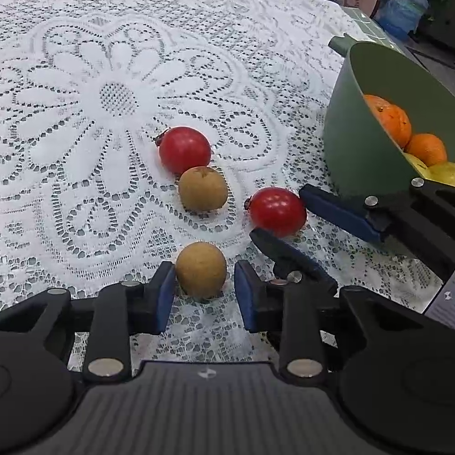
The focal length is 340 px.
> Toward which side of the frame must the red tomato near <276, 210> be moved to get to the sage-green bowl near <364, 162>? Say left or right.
right
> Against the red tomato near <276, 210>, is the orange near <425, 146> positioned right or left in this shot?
right
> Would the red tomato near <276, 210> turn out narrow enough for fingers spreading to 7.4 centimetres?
yes
